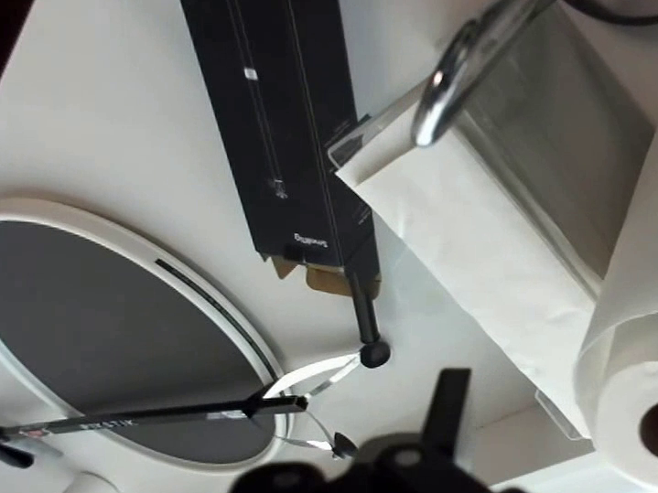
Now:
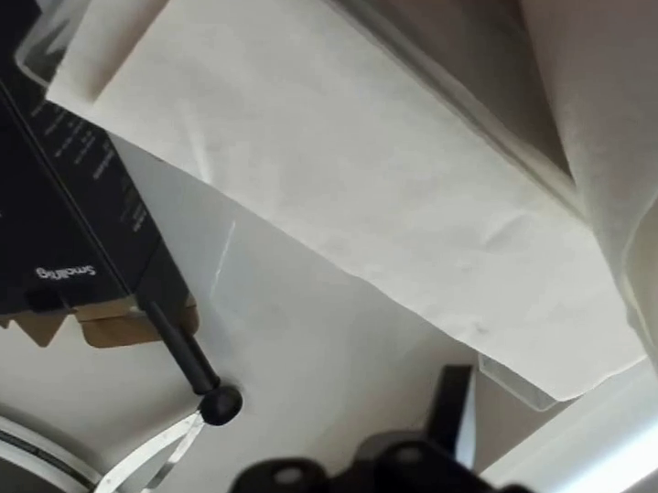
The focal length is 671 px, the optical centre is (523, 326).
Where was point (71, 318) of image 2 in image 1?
[302, 267]
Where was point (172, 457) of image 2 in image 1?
[332, 378]
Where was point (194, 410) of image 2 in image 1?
[356, 351]
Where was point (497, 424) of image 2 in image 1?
[560, 441]
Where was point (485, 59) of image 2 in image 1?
[590, 205]
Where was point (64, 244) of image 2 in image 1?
[315, 224]
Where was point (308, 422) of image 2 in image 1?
[430, 387]
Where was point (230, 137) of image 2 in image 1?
[419, 220]
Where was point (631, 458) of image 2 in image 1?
out of view
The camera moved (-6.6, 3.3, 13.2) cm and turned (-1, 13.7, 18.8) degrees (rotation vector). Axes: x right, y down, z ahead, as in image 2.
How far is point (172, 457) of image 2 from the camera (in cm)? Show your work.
Same point in image 1: (332, 378)
Lens distortion: small
Corrected for the turn = (332, 378) rotated by (1, -13.7, -18.8) degrees = (175, 463)
Disparity in y = 463 - 457 = 6 px, too small to triangulate
Estimated depth ≈ 56.6 cm
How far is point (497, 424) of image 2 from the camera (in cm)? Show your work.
Same point in image 1: (560, 441)
Lens distortion: small
Corrected for the turn = (560, 441) rotated by (1, -13.7, -18.8) degrees = (435, 438)
Disparity in x = 435 - 497 = -62 px
Pixels from centre = 435 - 523 = -88 px
Depth = (focal length · move right - pixels from centre · move ahead) / disparity = (671 · (-6.6) - (-88) · 13.2) / (-62) = (-4428.6 - (-1161.6)) / (-62) = -3267 / (-62) = 52.7 cm
